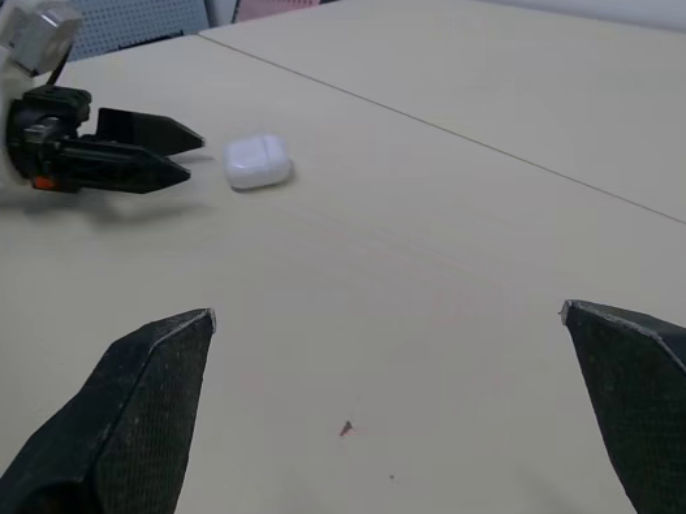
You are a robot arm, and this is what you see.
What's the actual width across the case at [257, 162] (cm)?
About 4.4 centimetres across.
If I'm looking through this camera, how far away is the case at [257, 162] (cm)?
Around 34.4 centimetres.
